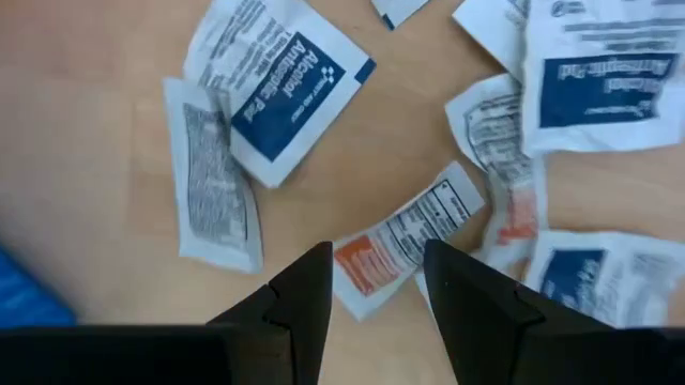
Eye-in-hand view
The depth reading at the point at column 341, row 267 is 12.3 cm.
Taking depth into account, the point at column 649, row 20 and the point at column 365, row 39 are 7.4 cm apart.
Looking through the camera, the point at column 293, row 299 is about 6.7 cm away.
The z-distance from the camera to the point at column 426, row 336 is 13.0 cm.
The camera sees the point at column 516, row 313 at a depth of 6.1 cm.
